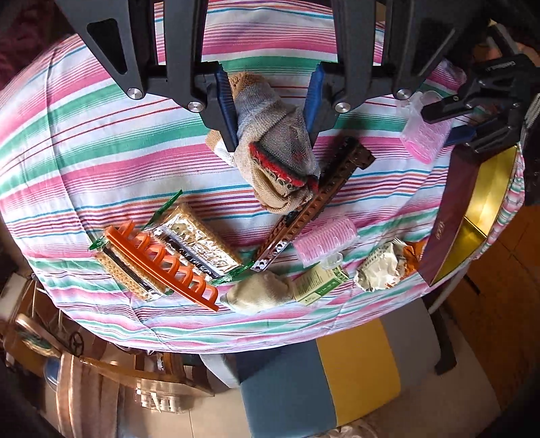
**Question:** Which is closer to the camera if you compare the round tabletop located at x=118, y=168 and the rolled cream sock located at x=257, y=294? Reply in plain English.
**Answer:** Of the round tabletop located at x=118, y=168 and the rolled cream sock located at x=257, y=294, the one in front from the camera's view is the round tabletop.

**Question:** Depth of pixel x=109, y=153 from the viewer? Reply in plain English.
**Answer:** Along the camera's viewing axis, pixel x=109, y=153 is 0.130 metres out.

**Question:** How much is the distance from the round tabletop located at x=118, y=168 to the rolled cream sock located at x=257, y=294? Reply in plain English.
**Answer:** The segment joining the round tabletop located at x=118, y=168 and the rolled cream sock located at x=257, y=294 has a length of 0.181 metres.

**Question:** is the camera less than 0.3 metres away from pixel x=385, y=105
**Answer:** Yes

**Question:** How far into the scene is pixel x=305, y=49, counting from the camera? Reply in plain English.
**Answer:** Along the camera's viewing axis, pixel x=305, y=49 is 0.120 metres out.

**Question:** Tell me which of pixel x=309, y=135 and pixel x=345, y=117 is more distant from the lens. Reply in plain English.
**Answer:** Checking pixel x=309, y=135 against pixel x=345, y=117, the farther from the camera turns out to be pixel x=345, y=117.

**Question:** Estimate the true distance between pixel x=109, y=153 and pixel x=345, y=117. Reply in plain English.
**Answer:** The Euclidean distance from pixel x=109, y=153 to pixel x=345, y=117 measures 0.198 metres.

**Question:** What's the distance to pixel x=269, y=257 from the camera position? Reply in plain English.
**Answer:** By my estimate, pixel x=269, y=257 is 0.199 metres from the camera.

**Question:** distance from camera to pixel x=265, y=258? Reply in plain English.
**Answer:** Looking through the camera, pixel x=265, y=258 is about 0.199 metres away.

